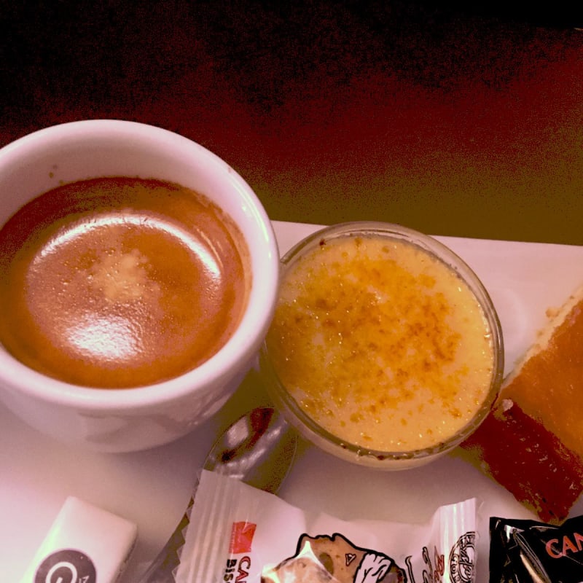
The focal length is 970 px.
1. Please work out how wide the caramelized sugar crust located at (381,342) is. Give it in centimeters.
6.1
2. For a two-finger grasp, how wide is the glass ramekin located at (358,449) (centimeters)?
6.0
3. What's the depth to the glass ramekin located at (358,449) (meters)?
0.234
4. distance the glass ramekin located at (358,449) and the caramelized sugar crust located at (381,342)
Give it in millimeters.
32
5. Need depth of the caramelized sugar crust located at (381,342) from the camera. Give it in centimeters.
25.4
